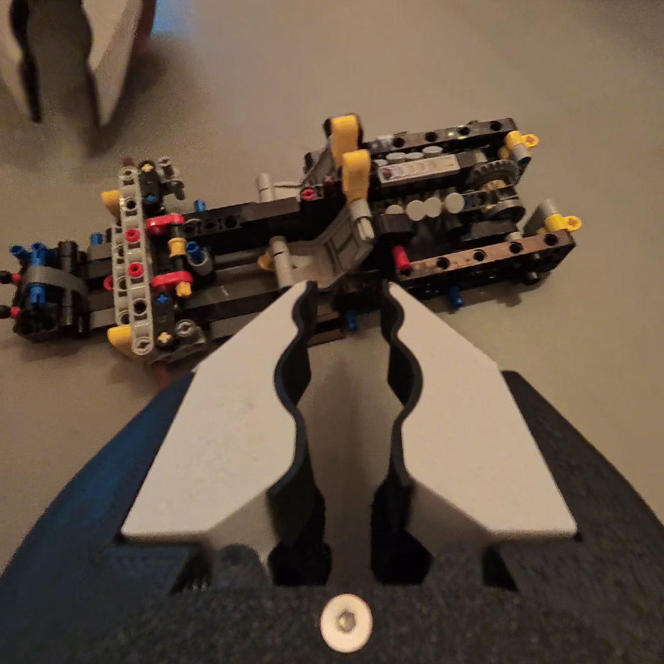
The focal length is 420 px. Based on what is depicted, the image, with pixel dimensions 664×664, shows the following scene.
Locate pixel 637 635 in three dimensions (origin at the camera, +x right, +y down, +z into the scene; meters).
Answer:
(0.037, 0.037, 0.050)

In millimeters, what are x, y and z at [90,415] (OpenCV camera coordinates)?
(-96, 33, 176)

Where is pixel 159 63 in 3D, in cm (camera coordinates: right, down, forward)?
(-10.5, -16.4, 26.4)

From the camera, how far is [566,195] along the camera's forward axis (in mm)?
213

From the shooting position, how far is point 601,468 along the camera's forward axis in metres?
0.07

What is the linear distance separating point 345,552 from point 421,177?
143mm

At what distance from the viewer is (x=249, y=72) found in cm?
25.9

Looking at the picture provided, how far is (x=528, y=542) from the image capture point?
0.06 m

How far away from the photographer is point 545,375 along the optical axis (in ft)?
0.57

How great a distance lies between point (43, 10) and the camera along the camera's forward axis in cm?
29.0

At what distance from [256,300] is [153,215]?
5.8 centimetres

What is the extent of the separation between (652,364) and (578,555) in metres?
0.15

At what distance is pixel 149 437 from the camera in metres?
0.08

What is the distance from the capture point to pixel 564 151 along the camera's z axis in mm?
225

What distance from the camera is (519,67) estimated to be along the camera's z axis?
0.833 feet
